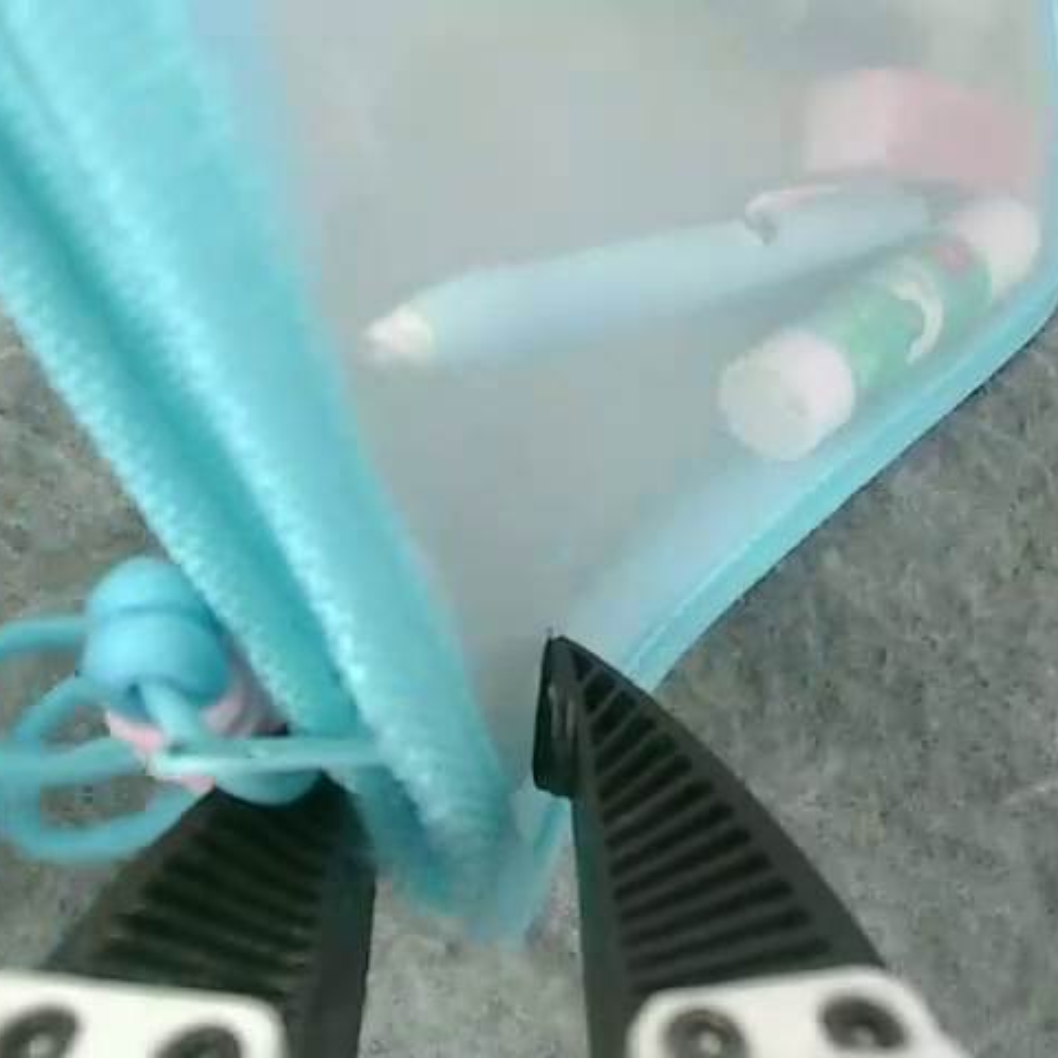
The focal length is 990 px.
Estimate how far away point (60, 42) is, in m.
0.064
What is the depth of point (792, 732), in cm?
21.5
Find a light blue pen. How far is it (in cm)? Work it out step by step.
Position in the image: (512, 309)
Opposite edges: (367, 349), (924, 203)
Apparent size = sqrt((924 - 367)**2 + (349 - 203)**2) = 576 px
True size ~ 10.9 cm
Distance from the camera = focal length * true size / apparent size = 990 * 10.9 / 576 = 18.7 cm
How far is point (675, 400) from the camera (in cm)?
17.8
